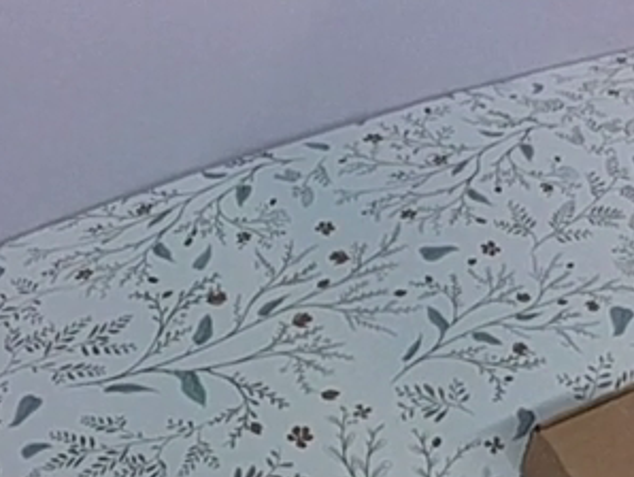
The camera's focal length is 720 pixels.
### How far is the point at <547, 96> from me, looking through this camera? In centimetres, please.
78.1

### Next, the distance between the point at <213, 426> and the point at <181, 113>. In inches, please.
12.4

